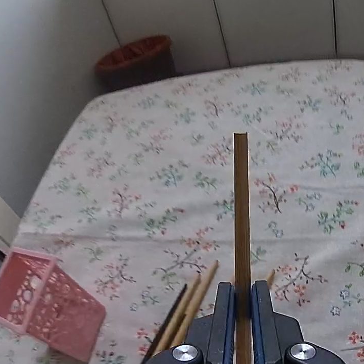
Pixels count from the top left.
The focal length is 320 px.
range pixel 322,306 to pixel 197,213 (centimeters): 18
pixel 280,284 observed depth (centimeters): 27
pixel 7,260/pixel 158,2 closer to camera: pixel 7,260
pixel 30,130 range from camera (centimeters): 73
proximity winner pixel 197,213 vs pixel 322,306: pixel 322,306
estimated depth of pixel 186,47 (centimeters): 110
